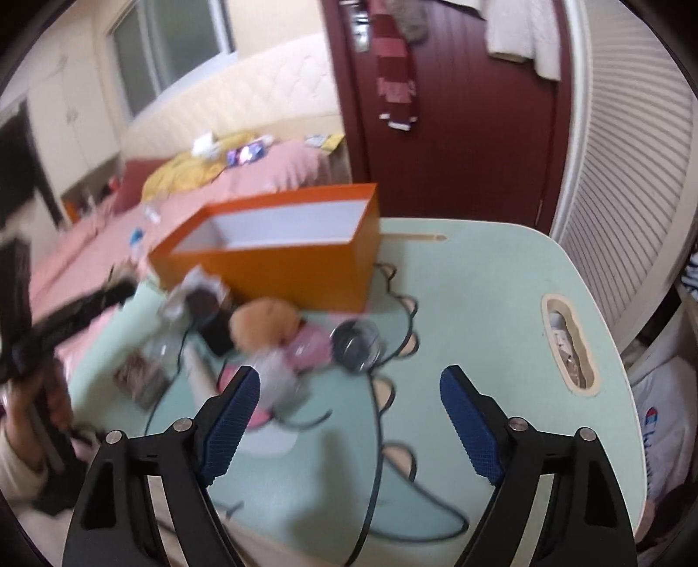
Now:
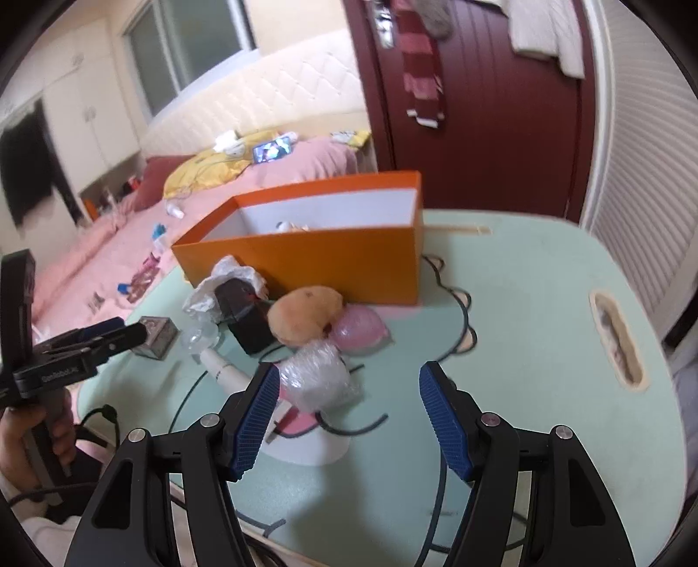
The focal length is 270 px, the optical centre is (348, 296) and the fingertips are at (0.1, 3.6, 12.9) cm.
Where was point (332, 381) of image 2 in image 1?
[283, 382]
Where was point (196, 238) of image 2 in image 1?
[170, 247]
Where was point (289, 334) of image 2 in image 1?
[247, 340]
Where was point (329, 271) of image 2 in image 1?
[285, 281]
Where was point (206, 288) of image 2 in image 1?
[177, 297]
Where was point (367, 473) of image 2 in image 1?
[313, 463]
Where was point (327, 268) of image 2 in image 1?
[283, 278]
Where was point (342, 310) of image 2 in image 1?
[296, 318]
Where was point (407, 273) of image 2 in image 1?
[353, 282]
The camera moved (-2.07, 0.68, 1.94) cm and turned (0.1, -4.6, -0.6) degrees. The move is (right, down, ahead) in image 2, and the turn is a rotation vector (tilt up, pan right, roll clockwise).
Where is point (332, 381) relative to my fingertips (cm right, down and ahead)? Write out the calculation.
Match in image 1: (283, 382)
Lens distortion: too large to triangulate
Estimated depth ≈ 14.3 cm
Right of the camera ≈ -0.9 cm
Down from the camera ≈ 4.7 cm
From the fingertips = (right, down, depth) − fingertips = (-0.9, 4.7, 14.3) − (0.1, 3.6, 12.9) = (-1.0, 1.1, 1.4) cm
Between the fingers? maybe
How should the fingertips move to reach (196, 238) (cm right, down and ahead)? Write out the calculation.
Match in image 1: (170, 247)
Lens distortion: significant, but it mostly cancels in the depth
Without the rotation = (170, 247) rotated by (-0.1, 4.6, 0.6) degrees = (200, 248)
Shift in y = 248 − 238 = 10 px
Pixels from centre = 248 − 296 = -48 px
Depth = (focal length × move down − pixels from centre × move ahead) ÷ shift = (270 × 0.68 − (-48) × 1.94) ÷ 10 = (183.6 − (-93.12)) ÷ 10 = 276.72 ÷ 10 = 27.7 cm
Right of the camera ≈ -17.9 cm
Down from the camera ≈ -6.8 cm
From the fingertips = (right, down, depth) − fingertips = (-17.9, -6.8, 27.7) − (0.1, 3.6, 12.9) = (-18.0, -10.4, 14.8) cm
Between the fingers? no
